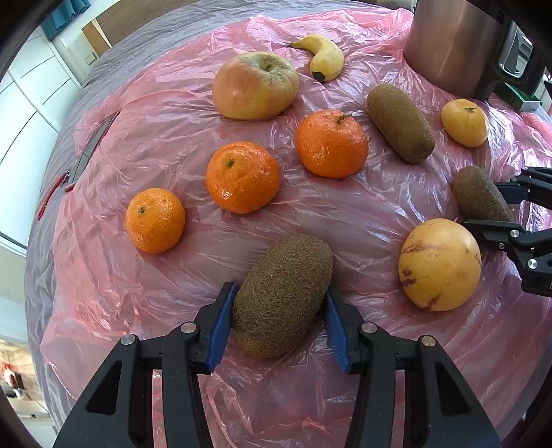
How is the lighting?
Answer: Bright and fairly even
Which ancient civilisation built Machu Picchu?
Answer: Machu Picchu was built by the Inca civilisation.
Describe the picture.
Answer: A gripper with blue-tipped fingers holds a brown oval object over a pink plastic sheet scattered with various fruits, while another black gripper reaches in from the right.
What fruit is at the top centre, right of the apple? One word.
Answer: Banana
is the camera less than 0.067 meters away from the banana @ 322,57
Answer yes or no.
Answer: No
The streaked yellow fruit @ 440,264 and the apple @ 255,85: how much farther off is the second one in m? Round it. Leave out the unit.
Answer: 0.05
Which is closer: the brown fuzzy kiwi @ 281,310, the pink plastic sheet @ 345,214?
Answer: brown fuzzy kiwi
